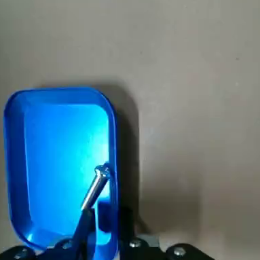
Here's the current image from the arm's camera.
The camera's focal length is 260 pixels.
**Question:** Give an estimate of the distance between the long screw at (94, 187) and pixel (210, 146).
**Answer:** 6.9 cm

**Question:** Need to know the nearer one: the long screw at (94, 187) or pixel (173, 250).
**Answer:** Pixel (173, 250)

**Question:** Is pixel (39, 112) less than 40 cm from the camera?
**Answer:** Yes

**Question:** Estimate the true distance between pixel (173, 250) and pixel (221, 98).
**Answer:** 7.1 cm

**Question:** How far is pixel (187, 106) from me, looking through this camera?
**Answer:** 13.3 cm

**Question:** Quick one: pixel (131, 130) or pixel (221, 98), which is farther out from the camera?
**Answer:** Pixel (131, 130)

**Question:** I want to know how far pixel (210, 146) is from the camera.
**Answer:** 13.0 cm

